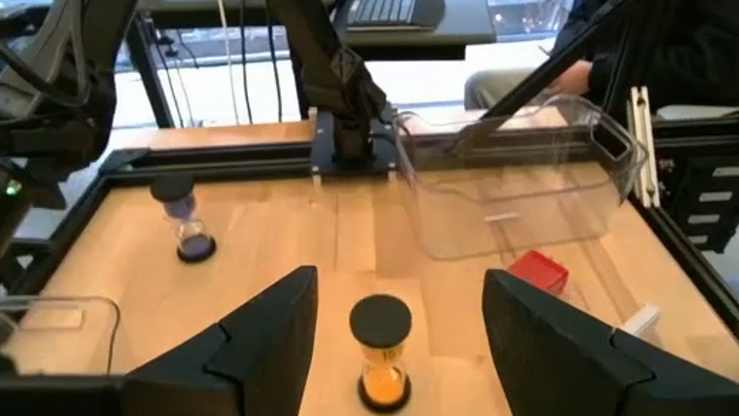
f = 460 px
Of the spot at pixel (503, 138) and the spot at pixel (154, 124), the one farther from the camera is the spot at pixel (154, 124).
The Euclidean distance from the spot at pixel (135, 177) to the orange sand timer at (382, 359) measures 49.7cm.
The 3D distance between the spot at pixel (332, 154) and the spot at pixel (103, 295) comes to 34.4cm.
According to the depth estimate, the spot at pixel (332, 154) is 67.2cm from the camera.
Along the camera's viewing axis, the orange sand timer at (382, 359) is 34.6cm out.
